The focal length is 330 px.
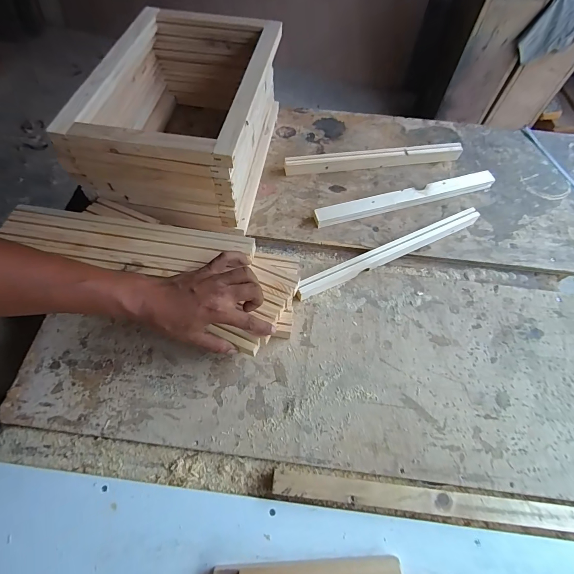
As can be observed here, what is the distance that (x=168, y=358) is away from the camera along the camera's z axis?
1.485 ft

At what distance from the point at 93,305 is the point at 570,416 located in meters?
0.611

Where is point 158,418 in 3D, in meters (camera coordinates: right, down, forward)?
(-0.163, 0.167, 0.415)

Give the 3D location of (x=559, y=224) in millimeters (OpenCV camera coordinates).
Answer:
(490, -112, 586)

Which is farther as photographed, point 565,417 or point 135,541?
point 565,417

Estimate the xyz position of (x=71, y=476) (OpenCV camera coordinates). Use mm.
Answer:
(-253, 222, 383)

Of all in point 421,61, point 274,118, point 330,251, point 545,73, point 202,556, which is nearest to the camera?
point 202,556

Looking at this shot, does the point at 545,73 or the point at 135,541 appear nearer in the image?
the point at 135,541

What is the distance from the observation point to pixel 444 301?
1.670ft

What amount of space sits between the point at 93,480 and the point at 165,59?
0.710m

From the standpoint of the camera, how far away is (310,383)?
0.444 meters

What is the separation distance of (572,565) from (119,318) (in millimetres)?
632

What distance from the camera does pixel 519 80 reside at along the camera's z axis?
1.508 meters

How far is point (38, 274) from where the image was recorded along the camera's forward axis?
0.317m

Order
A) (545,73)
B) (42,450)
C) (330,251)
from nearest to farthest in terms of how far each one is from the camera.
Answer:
(42,450), (330,251), (545,73)

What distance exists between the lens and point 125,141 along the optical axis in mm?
411

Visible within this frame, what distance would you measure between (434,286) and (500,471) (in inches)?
10.17

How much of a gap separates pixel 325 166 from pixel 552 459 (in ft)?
1.830

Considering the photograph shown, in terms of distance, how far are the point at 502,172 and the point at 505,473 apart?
532 millimetres

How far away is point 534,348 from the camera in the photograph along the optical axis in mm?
479

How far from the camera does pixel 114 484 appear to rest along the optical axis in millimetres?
383

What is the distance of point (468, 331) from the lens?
19.23 inches

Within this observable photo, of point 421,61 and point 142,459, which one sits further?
point 421,61
